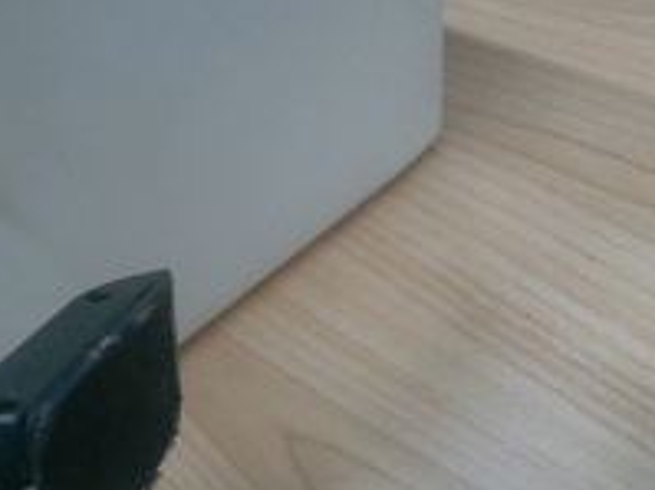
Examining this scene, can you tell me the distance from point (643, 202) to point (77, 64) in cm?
14.5

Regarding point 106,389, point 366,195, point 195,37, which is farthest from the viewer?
point 366,195

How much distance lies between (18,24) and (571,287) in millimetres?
128

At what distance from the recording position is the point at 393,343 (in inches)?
6.49

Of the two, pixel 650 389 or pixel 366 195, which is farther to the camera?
pixel 366 195

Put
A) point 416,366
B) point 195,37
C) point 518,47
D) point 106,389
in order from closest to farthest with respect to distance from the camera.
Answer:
1. point 106,389
2. point 195,37
3. point 416,366
4. point 518,47

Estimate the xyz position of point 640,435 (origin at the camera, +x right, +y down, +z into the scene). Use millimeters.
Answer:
(63, 39, 138)

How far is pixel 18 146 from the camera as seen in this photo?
0.387 feet

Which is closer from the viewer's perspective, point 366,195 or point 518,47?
point 366,195

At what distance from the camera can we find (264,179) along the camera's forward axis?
0.164 metres

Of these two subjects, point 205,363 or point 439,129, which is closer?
point 205,363

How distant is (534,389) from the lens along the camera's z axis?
5.89 inches

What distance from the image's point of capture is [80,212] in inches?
5.19

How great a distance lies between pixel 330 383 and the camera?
6.24 inches

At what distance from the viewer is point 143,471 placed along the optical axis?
0.287 feet

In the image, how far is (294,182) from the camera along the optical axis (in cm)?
17.2

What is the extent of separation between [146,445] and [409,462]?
0.224ft

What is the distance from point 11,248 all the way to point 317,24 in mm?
77

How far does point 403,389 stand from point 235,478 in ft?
0.131

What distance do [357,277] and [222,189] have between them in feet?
0.149

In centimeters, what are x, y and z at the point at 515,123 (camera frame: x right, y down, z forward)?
(6.0, -3.9, 22.6)

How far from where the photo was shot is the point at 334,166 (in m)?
0.180

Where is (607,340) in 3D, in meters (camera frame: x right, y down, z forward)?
(0.063, 0.022, 0.157)
